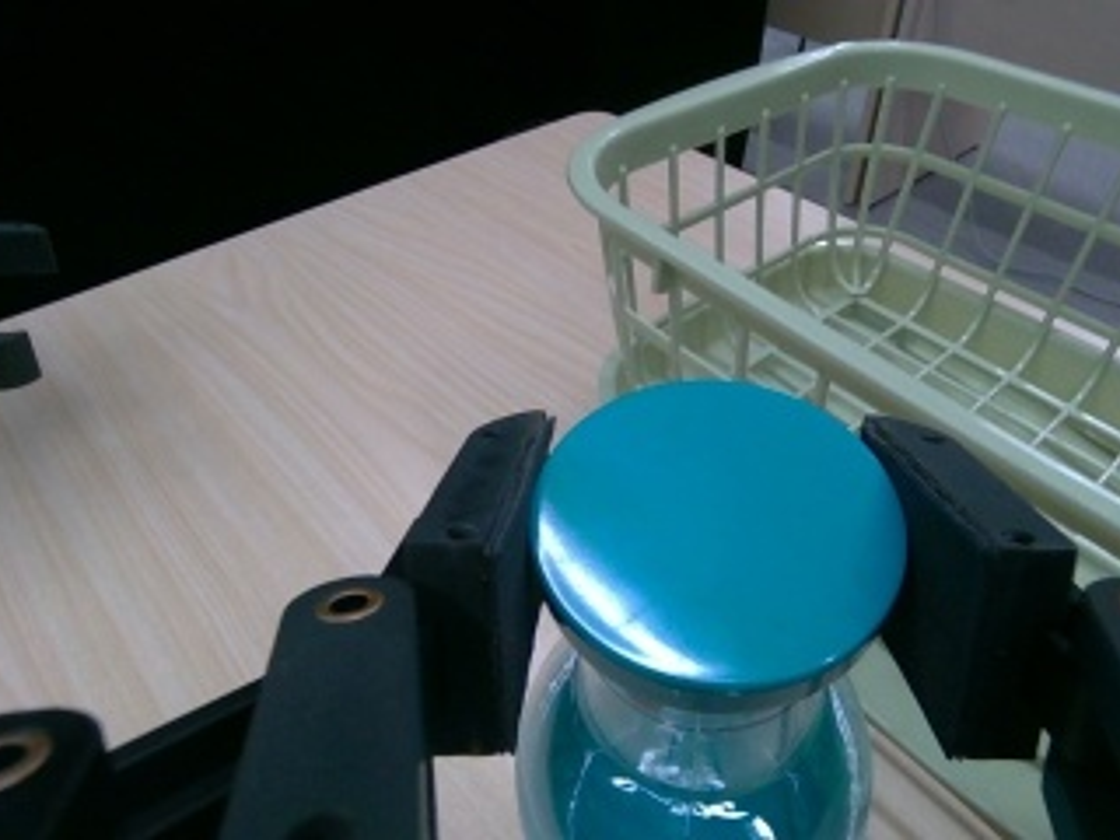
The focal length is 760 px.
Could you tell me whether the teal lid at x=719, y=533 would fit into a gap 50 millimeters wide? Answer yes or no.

yes

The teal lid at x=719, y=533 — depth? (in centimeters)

7.6 centimeters

